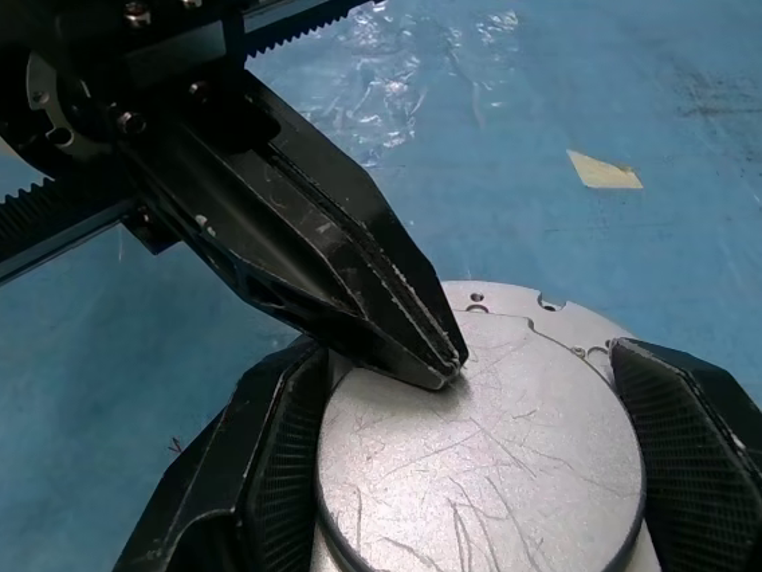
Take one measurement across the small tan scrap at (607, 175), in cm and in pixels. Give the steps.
Physical size ≈ 2.9 cm
Opposite edges: (574, 166), (641, 186)
Size in pixels = √((641 − 574)² + (186 − 166)²) = 70 px
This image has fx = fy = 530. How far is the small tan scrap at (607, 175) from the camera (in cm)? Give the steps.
Depth = focal length × physical size / size in pixels = 530 × 2.9 / 70 = 22.0 cm
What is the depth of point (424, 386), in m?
0.09
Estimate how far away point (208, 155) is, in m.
0.09
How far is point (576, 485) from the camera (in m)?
0.08
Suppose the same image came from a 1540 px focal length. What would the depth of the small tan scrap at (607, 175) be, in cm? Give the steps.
Depth = focal length × physical size / size in pixels = 1540 × 2.9 / 70 = 63.8 cm
